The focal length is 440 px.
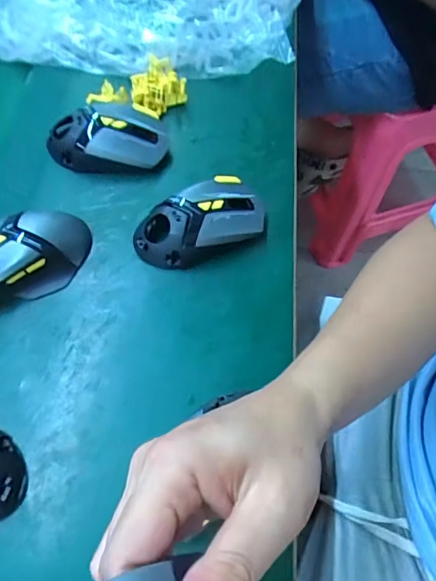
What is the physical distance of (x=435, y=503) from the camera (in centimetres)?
36.9

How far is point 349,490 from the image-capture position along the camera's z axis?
1.416ft

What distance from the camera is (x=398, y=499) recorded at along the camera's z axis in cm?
40.3

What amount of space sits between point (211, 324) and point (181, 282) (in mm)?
47

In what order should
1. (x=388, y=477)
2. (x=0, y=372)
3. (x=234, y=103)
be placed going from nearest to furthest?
1. (x=0, y=372)
2. (x=388, y=477)
3. (x=234, y=103)

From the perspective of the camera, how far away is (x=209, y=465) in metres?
0.185

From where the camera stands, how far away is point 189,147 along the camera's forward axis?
0.452m

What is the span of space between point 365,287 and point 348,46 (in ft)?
1.741

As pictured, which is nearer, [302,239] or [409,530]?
[409,530]

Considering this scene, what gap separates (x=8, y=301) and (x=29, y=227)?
0.066m

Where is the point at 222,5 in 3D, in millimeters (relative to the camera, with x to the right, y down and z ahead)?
(6, -364, 563)

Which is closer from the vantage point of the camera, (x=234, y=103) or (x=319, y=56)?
(x=234, y=103)

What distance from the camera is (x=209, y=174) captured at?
44.6cm

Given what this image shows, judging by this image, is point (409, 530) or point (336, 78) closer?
point (409, 530)

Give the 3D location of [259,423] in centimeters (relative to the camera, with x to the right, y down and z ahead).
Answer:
(1.9, 6.2, 20.5)

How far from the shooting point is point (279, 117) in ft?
1.527

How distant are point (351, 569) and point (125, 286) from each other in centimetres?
32.8

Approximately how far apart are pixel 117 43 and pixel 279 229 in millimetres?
312

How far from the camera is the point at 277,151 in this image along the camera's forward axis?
44.9cm

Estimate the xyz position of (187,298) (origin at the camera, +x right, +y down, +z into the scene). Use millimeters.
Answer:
(-27, 7, 387)

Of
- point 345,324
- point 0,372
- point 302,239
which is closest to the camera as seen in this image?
point 345,324

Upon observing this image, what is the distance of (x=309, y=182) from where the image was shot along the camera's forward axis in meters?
1.048

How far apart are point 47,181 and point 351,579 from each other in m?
0.477
